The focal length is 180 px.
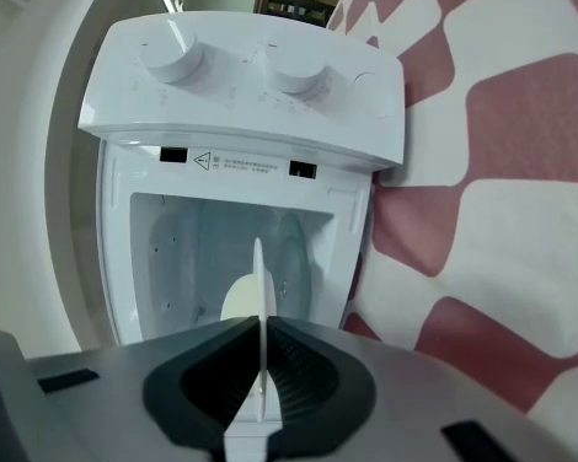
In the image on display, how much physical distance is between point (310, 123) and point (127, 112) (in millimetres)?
119

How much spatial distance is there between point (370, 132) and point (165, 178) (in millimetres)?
156

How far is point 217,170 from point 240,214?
0.868 ft

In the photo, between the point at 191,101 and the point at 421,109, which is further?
the point at 421,109

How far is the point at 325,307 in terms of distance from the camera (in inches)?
6.95

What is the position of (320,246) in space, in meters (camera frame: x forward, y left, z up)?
(0.186, -0.032, -0.015)

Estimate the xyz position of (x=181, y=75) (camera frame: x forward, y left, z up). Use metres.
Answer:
(0.080, 0.062, 0.095)

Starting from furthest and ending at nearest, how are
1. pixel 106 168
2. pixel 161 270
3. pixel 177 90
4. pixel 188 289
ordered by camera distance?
1. pixel 188 289
2. pixel 161 270
3. pixel 106 168
4. pixel 177 90

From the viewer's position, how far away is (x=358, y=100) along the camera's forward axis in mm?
110

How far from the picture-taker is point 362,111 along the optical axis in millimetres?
112

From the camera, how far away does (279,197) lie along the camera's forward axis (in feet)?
0.473

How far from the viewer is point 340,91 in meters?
0.106

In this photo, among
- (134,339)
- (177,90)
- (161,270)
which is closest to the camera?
(177,90)

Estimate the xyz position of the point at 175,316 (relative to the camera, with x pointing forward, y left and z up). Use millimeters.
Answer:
(277, 199, -155)

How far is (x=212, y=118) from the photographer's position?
0.093m

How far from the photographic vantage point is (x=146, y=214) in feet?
0.483

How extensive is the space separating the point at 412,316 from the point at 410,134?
146 mm

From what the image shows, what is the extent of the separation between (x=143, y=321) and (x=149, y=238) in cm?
8.5

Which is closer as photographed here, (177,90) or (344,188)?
(177,90)

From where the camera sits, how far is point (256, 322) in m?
0.099

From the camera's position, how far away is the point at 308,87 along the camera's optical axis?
97 mm

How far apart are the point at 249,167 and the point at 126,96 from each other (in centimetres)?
10.1
